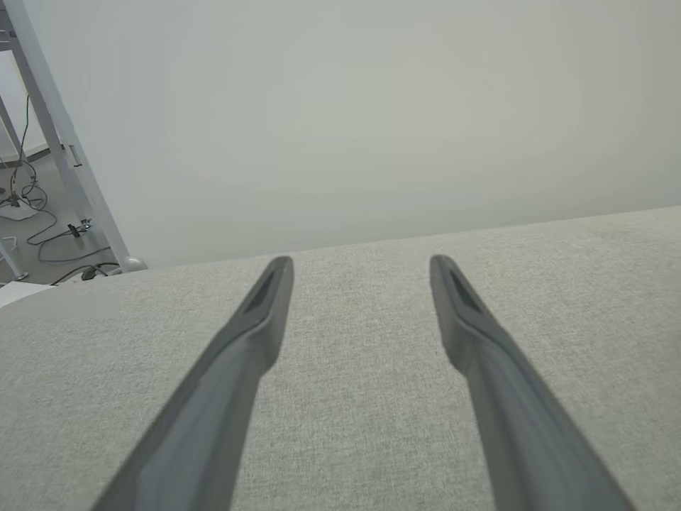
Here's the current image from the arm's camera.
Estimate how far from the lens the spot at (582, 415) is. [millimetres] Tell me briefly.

The spot at (582, 415) sits 193 millimetres from the camera.

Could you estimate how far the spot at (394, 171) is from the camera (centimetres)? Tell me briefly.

The spot at (394, 171) has a depth from the camera of 57.4 centimetres.

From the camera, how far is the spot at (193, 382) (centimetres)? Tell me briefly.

The spot at (193, 382) lies at roughly 6.6 centimetres from the camera.

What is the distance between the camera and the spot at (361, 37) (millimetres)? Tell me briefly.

The range from the camera to the spot at (361, 37) is 469 millimetres.

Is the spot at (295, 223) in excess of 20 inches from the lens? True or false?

True

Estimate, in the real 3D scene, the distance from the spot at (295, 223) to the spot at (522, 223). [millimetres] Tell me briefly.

Measured in 3D, the distance from the spot at (295, 223) to the spot at (522, 223) is 421 millimetres.

